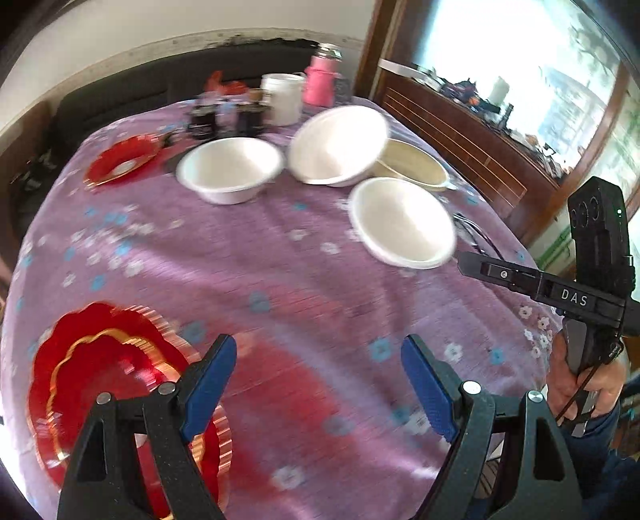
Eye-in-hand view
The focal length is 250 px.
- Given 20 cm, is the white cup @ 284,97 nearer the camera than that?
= nope
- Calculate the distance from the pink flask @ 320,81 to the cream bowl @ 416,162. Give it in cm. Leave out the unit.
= 34.2
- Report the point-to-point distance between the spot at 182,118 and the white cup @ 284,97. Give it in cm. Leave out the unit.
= 25.6
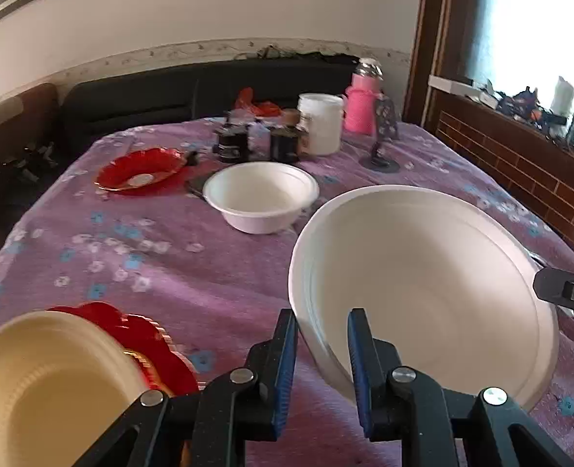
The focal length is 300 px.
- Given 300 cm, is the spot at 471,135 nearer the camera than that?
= yep
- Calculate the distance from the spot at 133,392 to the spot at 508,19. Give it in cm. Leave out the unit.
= 183.5
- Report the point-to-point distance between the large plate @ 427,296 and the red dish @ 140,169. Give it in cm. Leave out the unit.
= 50.5
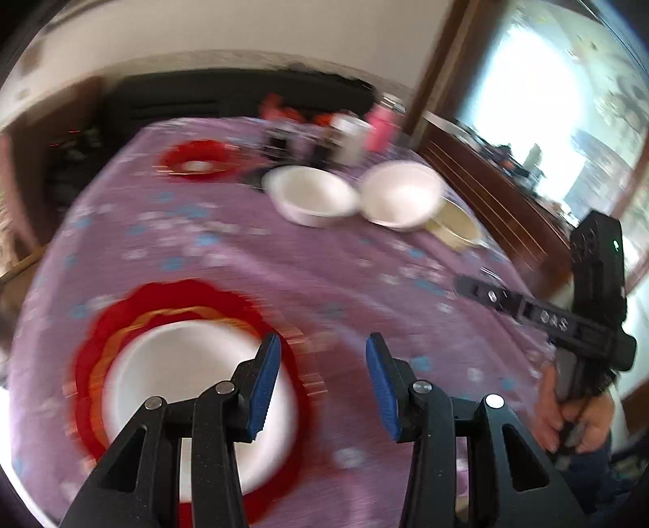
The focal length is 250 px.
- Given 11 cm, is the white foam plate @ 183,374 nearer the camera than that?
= nope
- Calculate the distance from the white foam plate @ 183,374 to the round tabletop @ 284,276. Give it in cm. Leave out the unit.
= 16.3
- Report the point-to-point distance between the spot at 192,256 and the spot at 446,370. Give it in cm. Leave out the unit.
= 33.8
